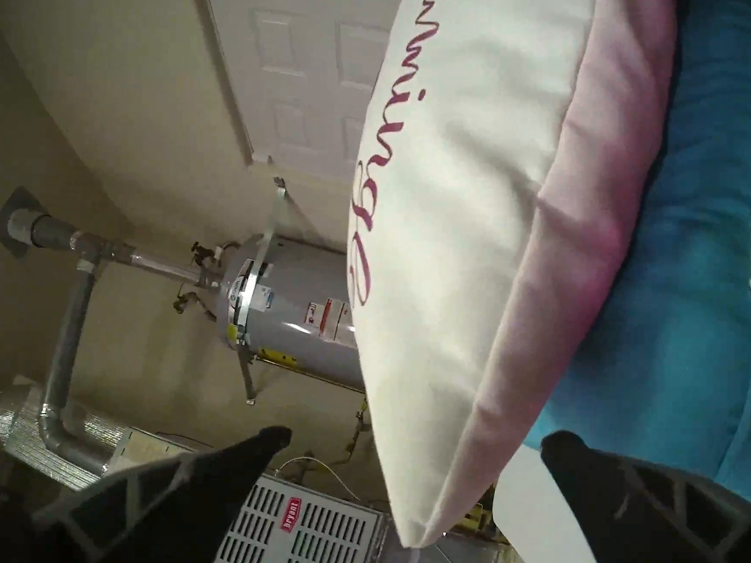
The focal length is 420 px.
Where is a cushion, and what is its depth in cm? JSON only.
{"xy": [519, 105], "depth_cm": 14.8}
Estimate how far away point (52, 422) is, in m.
1.52
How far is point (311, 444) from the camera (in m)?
2.13
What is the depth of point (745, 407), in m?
0.14
